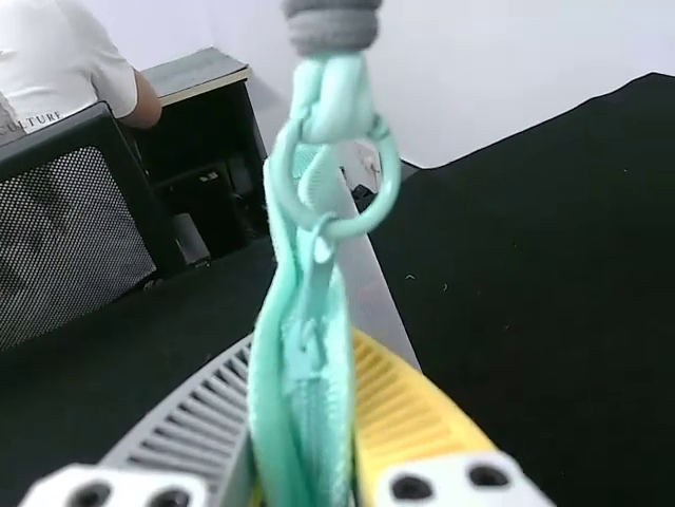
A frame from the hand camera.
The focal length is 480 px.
**Question:** If I'm looking through this camera, how far away is point (492, 298)?
1: 730 mm 2: 377 mm
**Answer:** 2: 377 mm

**Question:** how far apart point (492, 298) and point (61, 152)
1: 107 mm 2: 220 mm 3: 450 mm 4: 921 mm
**Answer:** 3: 450 mm

**Question:** What's the z-distance of point (542, 210) from the camera?
1: 453 mm 2: 1080 mm 3: 700 mm
**Answer:** 1: 453 mm

**Question:** From where this photo was taken, how far away is point (192, 332)?
1: 180 mm 2: 421 mm 3: 275 mm
**Answer:** 2: 421 mm

